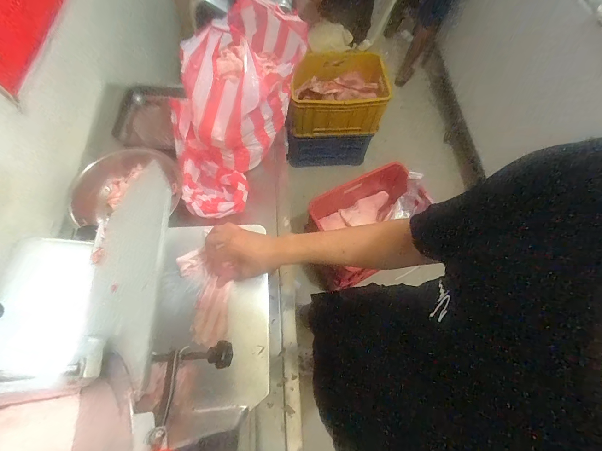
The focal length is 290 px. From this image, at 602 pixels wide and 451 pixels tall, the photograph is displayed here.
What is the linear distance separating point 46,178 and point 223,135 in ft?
1.694

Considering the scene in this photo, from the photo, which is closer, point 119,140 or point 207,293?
point 207,293

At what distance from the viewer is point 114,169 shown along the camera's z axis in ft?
2.847

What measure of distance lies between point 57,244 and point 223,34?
1.808 feet

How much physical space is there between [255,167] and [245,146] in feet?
0.358

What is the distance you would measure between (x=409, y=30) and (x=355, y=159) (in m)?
1.197

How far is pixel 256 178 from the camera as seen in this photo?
0.966 metres

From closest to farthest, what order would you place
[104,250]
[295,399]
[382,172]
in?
[104,250] → [295,399] → [382,172]

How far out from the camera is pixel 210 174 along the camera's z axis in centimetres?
91.3

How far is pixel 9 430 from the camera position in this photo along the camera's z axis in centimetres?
31.7

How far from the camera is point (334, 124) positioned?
154.3cm

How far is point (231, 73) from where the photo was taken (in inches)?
27.60

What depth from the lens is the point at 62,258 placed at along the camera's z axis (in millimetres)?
530

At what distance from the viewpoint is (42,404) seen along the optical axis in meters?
0.342

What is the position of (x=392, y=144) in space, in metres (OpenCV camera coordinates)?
(0.570, -0.502, 1.797)

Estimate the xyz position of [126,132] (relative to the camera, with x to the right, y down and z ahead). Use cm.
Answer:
(-56.0, -30.0, 93.0)

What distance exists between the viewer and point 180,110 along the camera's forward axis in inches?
31.66

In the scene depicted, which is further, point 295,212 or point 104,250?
point 295,212

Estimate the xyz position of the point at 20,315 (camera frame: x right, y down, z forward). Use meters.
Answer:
(-0.469, 0.151, 0.482)

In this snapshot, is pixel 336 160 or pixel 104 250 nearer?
pixel 104 250

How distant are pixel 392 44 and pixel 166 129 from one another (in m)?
2.143

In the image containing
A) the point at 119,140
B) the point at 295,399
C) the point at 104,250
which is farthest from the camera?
the point at 119,140

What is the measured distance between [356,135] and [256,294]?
51.55 inches
